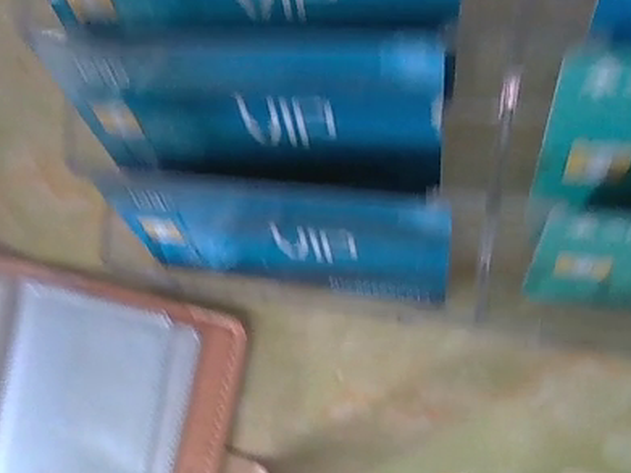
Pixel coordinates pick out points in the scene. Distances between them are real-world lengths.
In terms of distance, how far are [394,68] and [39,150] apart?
145 mm

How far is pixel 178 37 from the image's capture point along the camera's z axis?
0.414 feet

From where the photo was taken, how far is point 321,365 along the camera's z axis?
185mm

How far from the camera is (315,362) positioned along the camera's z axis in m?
0.185

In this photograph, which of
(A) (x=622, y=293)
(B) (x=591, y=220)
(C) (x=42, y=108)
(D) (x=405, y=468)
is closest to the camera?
(B) (x=591, y=220)

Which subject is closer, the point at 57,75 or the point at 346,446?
the point at 57,75

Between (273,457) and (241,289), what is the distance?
0.052 m

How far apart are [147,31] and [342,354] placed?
103mm

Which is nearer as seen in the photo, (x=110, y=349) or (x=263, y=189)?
(x=263, y=189)

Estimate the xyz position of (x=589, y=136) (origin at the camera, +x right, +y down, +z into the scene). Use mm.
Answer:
(50, -18, 122)

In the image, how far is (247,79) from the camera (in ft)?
0.419

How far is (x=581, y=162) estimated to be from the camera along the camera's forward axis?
129 millimetres

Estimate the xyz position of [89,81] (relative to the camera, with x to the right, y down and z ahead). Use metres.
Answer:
(-0.050, -0.034, 0.136)

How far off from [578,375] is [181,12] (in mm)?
133

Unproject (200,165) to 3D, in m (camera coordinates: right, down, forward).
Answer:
(-0.029, -0.018, 0.157)

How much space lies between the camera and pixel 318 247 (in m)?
0.156

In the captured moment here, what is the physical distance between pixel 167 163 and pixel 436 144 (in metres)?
0.067

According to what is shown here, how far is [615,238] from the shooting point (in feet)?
0.432

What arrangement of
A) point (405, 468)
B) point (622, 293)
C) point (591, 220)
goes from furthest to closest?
point (405, 468)
point (622, 293)
point (591, 220)

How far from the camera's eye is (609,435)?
16.7 centimetres

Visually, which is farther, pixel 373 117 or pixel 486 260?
pixel 486 260

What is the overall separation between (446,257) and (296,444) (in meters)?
0.076

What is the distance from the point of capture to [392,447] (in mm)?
179
